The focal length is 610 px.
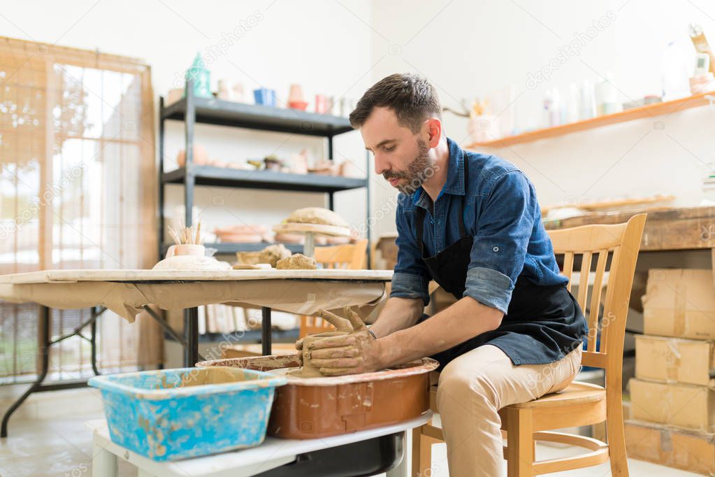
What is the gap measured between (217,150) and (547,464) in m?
3.89

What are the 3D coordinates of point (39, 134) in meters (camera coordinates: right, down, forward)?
(-2.10, -0.69, 4.04)

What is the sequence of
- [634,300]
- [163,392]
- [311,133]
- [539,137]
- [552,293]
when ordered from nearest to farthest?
[163,392] < [552,293] < [634,300] < [539,137] < [311,133]

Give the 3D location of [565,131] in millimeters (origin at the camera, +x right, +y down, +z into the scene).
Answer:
(1294, -665, 3816)

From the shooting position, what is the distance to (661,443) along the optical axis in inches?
98.4

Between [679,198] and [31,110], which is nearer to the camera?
[679,198]

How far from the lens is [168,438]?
2.94 ft

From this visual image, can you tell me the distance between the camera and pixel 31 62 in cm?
404

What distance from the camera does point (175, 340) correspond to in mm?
4367

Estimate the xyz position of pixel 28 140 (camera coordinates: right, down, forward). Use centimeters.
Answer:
(-216, -64, 401)

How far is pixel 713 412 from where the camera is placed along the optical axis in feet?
7.96

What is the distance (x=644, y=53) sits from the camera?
11.3 ft

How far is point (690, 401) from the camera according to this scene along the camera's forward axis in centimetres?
245

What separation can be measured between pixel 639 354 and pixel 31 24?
415cm

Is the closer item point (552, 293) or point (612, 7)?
point (552, 293)

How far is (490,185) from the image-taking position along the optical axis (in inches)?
58.1

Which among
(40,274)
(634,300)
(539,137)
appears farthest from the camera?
(539,137)

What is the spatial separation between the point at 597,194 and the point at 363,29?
9.63 feet

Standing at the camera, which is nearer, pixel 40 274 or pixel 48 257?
pixel 40 274

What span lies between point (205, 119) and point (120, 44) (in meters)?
0.78

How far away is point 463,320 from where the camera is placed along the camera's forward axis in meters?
1.34

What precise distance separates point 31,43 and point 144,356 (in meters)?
2.24

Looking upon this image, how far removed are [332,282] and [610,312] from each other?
877 mm
